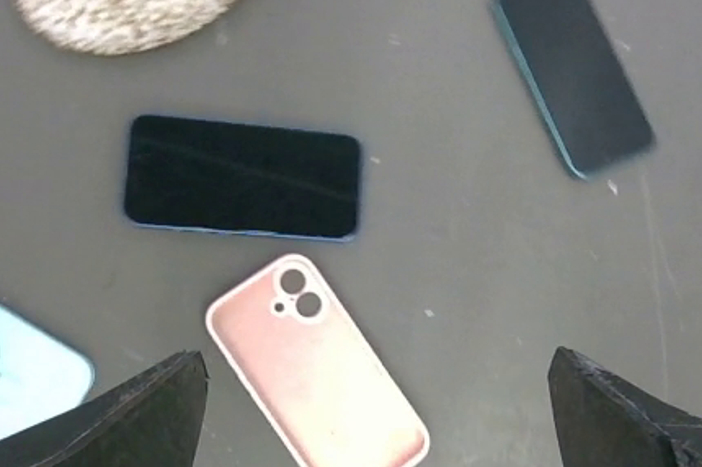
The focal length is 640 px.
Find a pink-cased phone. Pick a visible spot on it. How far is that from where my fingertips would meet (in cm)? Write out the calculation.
Where the fingertips would meet: at (374, 367), depth ≈ 14.9 cm
Pink-cased phone: at (284, 332), depth ≈ 39.9 cm
Forward = object depth − fingertip depth = 39.9 − 14.9 = 25.0 cm
Right of the fingertips ≈ -5.5 cm
Down from the fingertips ≈ 1.0 cm
Total distance = √(forward² + right² + down²) = √(25.0² + (-5.5)² + 1.0²) = 25.6 cm
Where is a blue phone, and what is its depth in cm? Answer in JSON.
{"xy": [596, 121], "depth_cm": 44.0}
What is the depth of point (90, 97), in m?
0.399
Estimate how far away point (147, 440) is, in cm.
11.5
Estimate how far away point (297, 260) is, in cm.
40.5
